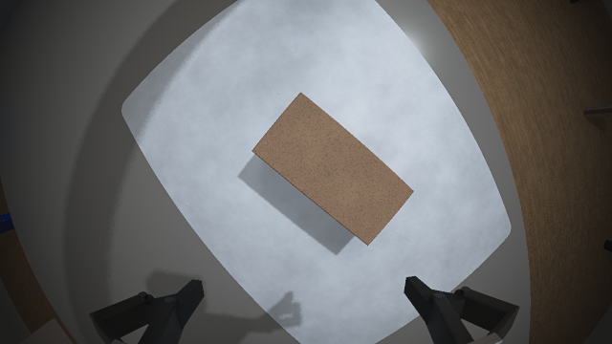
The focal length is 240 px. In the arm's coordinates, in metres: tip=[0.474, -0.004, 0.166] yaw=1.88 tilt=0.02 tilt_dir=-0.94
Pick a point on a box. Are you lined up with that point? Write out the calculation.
Box: pixel (333, 168)
Going straight down, the gripper lands at: (305, 217)
Gap right in the picture ≈ 0.025 m
Gap up in the picture ≈ 0.054 m
Picture right, in the arm's axes = (cos(yaw), sin(yaw)) = (cos(1.88), sin(1.88)) = (-0.304, 0.953)
Picture up, in the arm's axes = (-sin(yaw), cos(yaw)) = (-0.953, -0.304)
Move = gap right × picture right + gap up × picture up = 0.025 × (-0.304, 0.953) + 0.054 × (-0.953, -0.304) = (-0.059, 0.007) m
Target = tip + move = (0.474, -0.004) + (-0.059, 0.007) = (0.415, 0.003) m
Distance to move = √((-0.059)² + 0.007²) = 0.059 m
Lined up (within 0.02 m)? 0.059 ≥ 0.02, so no
